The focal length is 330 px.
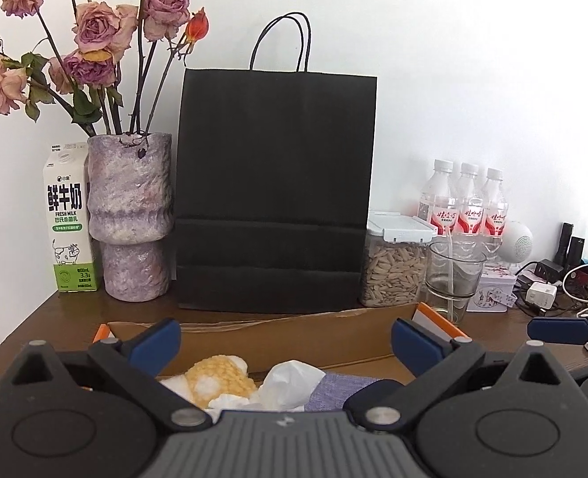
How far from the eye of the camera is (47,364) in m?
0.067

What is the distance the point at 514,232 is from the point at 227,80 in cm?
56.5

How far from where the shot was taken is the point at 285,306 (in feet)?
1.516

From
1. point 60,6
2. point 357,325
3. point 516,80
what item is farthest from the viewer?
point 516,80

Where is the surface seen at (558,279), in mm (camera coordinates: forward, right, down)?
(548, 578, 89)

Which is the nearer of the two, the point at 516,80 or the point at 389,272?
the point at 389,272

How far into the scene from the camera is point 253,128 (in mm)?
403

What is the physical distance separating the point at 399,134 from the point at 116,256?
48.7 centimetres

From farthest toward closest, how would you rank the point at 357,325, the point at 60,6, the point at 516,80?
the point at 516,80
the point at 60,6
the point at 357,325

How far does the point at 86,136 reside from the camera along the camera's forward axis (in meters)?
0.473

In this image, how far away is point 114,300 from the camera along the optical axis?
44.7cm

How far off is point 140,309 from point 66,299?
133 mm

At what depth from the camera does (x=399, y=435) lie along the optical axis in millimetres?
54

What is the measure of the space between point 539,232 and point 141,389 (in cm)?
80.6

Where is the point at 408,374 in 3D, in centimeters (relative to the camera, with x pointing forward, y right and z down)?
(33.2, 12.7, 15.0)

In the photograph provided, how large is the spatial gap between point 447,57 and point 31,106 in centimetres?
66.0

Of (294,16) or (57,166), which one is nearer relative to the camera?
(57,166)

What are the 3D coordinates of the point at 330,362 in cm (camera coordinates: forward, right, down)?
(34.2, 4.0, 13.4)

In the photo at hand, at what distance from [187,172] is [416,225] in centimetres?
34.4

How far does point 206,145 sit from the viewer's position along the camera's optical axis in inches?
15.81

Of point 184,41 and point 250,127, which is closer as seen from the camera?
point 184,41

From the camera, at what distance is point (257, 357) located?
31.4 centimetres

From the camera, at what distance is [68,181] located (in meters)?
0.403
